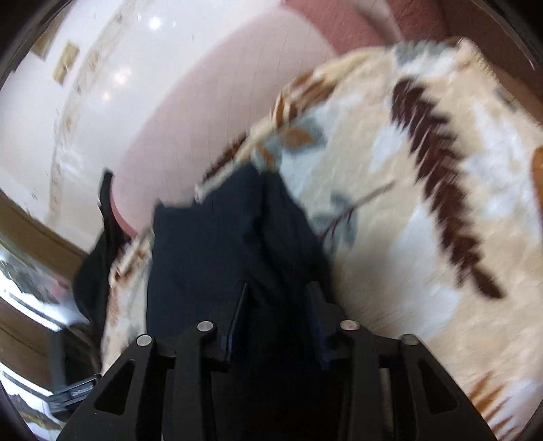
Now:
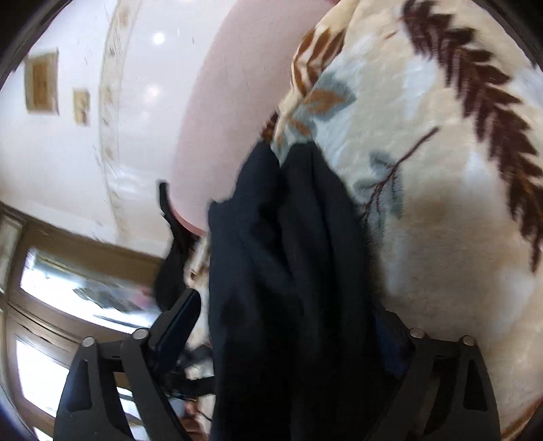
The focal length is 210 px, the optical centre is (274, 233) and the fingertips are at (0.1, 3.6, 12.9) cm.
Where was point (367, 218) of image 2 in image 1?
[322, 245]
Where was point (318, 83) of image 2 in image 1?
[297, 121]
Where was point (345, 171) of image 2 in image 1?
[306, 203]
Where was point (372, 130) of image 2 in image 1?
[338, 173]
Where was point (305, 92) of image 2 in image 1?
[280, 124]
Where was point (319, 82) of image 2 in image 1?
[298, 120]
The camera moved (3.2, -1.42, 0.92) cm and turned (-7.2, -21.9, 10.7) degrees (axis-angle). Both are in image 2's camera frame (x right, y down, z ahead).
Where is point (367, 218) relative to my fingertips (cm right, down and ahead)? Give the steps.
In image 1: (322, 245)
Lens distortion: too large to triangulate
Estimated depth ≈ 12.3 cm
Right of the camera ≈ 5.8 cm
Down from the camera ≈ -0.9 cm
Offset = (right, down, depth) - fingertips = (5.8, -0.9, 12.3) - (0.1, 3.6, 12.9) = (5.7, -4.5, -0.6) cm
Between the fingers? no
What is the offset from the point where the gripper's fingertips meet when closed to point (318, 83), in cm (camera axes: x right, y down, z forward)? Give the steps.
In image 1: (297, 121)
Lens distortion: too large to triangulate
Estimated depth ≈ 18.3 cm
Right of the camera ≈ 4.8 cm
Down from the camera ≈ -16.3 cm
Offset = (right, down, depth) - fingertips = (4.8, -16.3, 18.3) - (0.1, 3.6, 12.9) = (4.7, -19.9, 5.4) cm
Between the fingers? no
